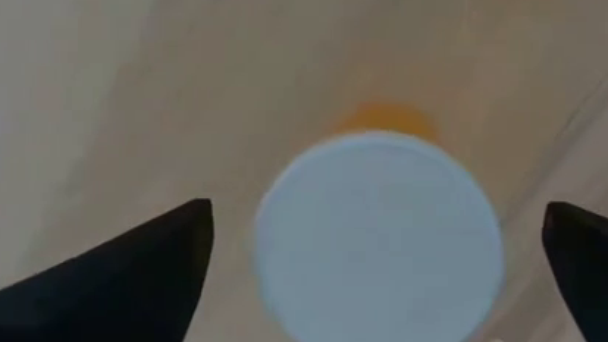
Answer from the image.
**Question:** How far from the camera would you say the surface at (582,35) is?
A: 7.0cm
B: 12.3cm
**Answer:** B

**Question:** How far from the camera would you say the orange bottle at (378,241) is?
A: 32.1cm
B: 8.0cm
C: 64.5cm
D: 16.0cm
**Answer:** B

**Question:** Which of these is closer to the viewer: the surface at (97,119) or the surface at (456,292)?
A: the surface at (456,292)
B: the surface at (97,119)
**Answer:** A

**Question:** Could you check if the surface at (5,156) is closer to the camera than 20cm?
A: No
B: Yes
**Answer:** B

**Question:** Based on this photo, what's the distance between the orange bottle at (378,241) and the surface at (97,119)?
A: 32.6cm
B: 19.0cm
C: 11.0cm
D: 6.4cm
**Answer:** C

**Question:** Is the camera more than 8cm away from the surface at (588,110)?
A: No
B: Yes
**Answer:** B

**Question:** How far off is the surface at (201,11) from whoever took this picture?
A: 13.8cm
B: 25.0cm
**Answer:** A

**Question:** Estimate how far the surface at (456,292) lies from the surface at (201,11) in the physical scene.
A: 22.7cm
B: 4.8cm
C: 10.5cm
**Answer:** C

